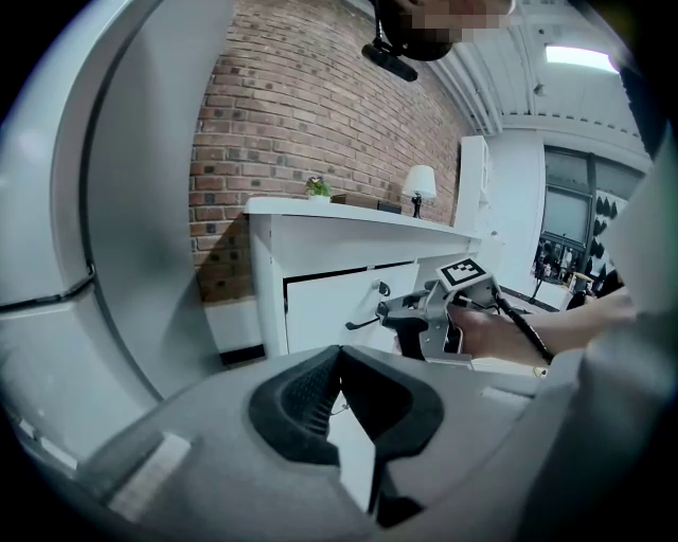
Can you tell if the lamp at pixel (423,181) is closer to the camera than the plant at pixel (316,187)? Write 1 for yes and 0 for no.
0
